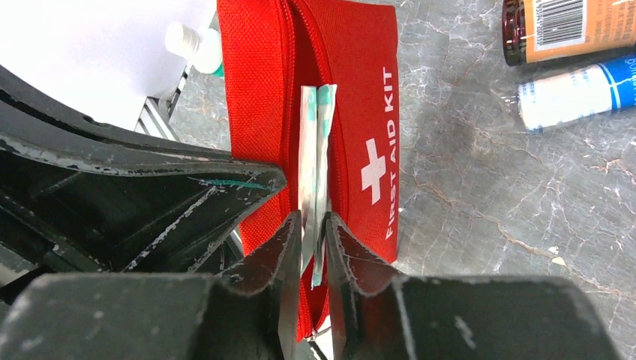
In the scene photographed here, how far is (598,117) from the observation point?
0.20 meters

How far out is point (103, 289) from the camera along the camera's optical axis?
0.109 ft

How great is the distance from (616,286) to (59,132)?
280mm

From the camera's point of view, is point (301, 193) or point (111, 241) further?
point (301, 193)

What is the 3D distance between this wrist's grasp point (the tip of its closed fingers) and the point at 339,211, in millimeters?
19

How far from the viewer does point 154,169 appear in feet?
0.37

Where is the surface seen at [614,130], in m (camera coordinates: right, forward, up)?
(0.177, 0.191, 0.030)

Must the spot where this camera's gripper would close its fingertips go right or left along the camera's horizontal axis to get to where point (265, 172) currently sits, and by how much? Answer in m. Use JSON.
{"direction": "left", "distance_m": 0.022}

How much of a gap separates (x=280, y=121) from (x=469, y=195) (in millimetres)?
164

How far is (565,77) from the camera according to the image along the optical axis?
0.18m

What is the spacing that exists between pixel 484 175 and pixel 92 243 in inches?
9.21

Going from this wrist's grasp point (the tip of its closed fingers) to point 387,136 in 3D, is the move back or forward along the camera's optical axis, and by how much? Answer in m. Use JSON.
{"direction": "forward", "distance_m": 0.030}

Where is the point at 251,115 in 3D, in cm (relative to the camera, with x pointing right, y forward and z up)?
(-2.8, 14.1, 2.9)

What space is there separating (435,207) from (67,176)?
0.23 m

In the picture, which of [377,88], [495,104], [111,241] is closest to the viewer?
[111,241]

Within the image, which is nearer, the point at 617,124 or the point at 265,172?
the point at 265,172

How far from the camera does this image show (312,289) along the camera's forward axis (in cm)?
16.7

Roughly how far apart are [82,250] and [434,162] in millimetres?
229

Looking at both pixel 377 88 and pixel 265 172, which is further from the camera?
pixel 377 88

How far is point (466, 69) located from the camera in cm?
24.2

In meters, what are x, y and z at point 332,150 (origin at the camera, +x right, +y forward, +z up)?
(0.008, 0.153, 0.015)

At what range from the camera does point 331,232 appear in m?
0.12

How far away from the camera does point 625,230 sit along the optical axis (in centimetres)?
18.7

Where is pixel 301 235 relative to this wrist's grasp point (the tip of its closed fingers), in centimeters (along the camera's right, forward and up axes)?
(-0.5, -0.2, -0.8)

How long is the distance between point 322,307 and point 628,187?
18.9 cm

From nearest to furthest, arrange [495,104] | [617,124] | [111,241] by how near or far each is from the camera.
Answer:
1. [111,241]
2. [617,124]
3. [495,104]

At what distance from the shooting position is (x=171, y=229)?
0.421 feet
